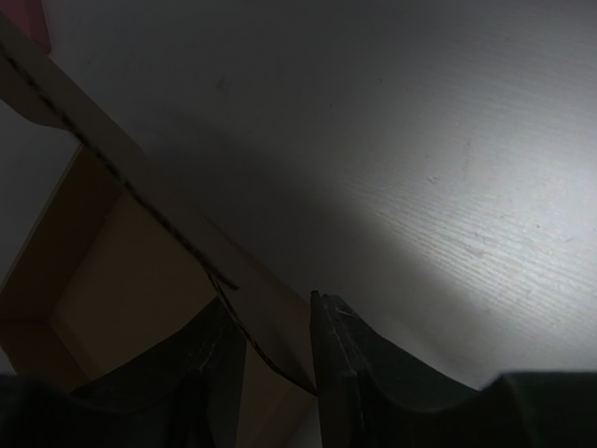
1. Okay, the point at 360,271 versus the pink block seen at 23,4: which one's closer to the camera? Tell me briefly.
The point at 360,271, it seems.
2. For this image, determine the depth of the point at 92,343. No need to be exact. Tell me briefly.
Roughly 42 cm.
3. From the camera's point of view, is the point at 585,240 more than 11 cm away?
Yes
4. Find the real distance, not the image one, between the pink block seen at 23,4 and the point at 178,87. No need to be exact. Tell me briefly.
Around 27 cm, point to point.
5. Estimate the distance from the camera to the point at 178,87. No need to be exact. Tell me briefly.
44 cm, roughly.
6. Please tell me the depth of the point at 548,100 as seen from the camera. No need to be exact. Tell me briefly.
Estimated at 30 cm.
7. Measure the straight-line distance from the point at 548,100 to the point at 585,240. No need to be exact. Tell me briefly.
Best guess: 9 cm.
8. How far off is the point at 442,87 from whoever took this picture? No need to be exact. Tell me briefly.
Its depth is about 33 cm.
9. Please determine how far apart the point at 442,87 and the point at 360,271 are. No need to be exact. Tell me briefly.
Estimated: 13 cm.
